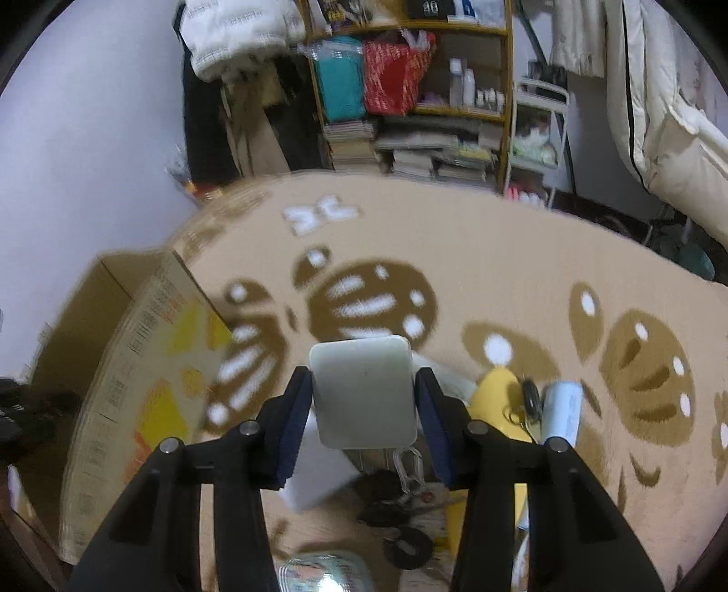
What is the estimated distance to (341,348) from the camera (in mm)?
119

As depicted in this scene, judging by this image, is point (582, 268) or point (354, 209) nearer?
point (582, 268)

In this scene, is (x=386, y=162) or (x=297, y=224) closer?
(x=297, y=224)

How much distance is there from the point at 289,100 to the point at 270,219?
88.3cm

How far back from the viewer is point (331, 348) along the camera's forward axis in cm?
12.0

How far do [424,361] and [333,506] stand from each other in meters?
0.128

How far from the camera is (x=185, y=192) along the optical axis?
1.025 metres

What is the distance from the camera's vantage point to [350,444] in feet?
0.364

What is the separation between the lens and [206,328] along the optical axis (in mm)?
210

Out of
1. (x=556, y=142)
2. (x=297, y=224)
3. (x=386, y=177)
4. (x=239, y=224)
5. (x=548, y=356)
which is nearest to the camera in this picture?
(x=548, y=356)

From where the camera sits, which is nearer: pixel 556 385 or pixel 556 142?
pixel 556 385

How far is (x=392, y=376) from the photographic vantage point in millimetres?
114

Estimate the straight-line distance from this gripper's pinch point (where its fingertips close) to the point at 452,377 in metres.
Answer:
0.089

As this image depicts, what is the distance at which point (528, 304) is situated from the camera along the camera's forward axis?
0.236 metres

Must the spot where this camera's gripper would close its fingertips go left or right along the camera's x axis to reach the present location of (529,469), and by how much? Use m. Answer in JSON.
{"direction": "right", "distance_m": 0.046}

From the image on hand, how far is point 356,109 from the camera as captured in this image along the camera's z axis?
32.21 inches

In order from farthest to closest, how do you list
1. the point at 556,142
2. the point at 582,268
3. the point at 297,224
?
the point at 556,142
the point at 297,224
the point at 582,268

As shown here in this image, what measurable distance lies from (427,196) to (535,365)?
27.3cm

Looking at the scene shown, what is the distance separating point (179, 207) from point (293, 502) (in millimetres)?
1322

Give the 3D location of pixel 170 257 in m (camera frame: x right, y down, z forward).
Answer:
(-0.138, -0.031, 0.164)

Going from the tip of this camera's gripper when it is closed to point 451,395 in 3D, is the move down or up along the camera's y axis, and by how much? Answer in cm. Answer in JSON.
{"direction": "down", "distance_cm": 2.9}

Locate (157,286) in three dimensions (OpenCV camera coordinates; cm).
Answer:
(-14.0, -1.1, 15.2)

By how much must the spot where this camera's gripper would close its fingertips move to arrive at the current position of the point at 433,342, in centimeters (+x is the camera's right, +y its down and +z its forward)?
(5.6, -0.3, 9.7)

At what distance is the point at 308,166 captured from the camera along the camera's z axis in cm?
108.4

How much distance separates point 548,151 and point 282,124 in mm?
1007

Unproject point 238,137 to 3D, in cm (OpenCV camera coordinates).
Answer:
(-48.8, -63.9, 87.7)

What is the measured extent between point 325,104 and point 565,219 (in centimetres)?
88.4
